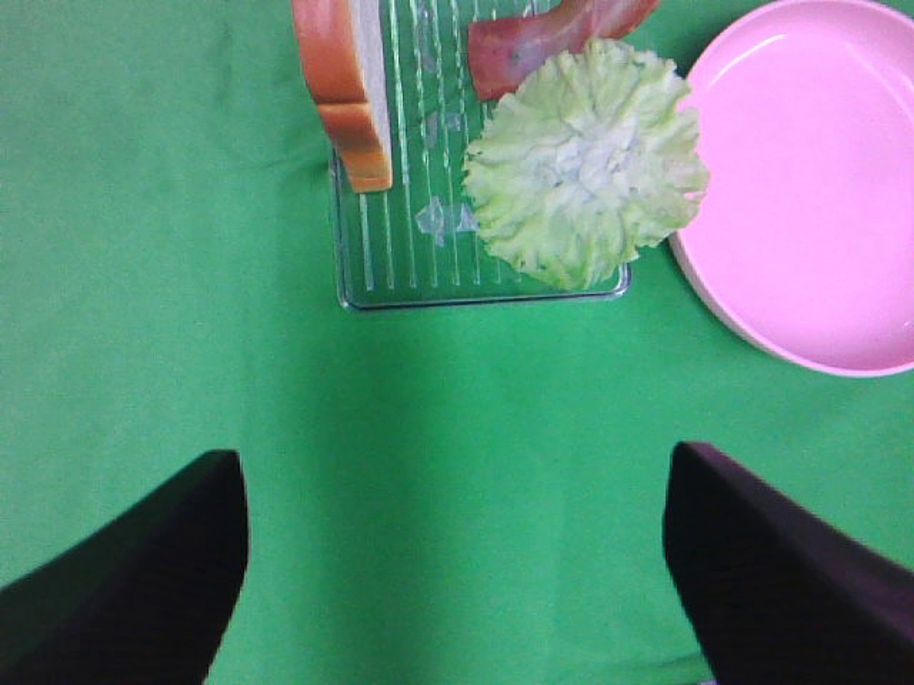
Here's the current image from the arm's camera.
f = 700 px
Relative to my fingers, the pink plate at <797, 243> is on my right.
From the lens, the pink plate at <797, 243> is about 15.6 inches away.
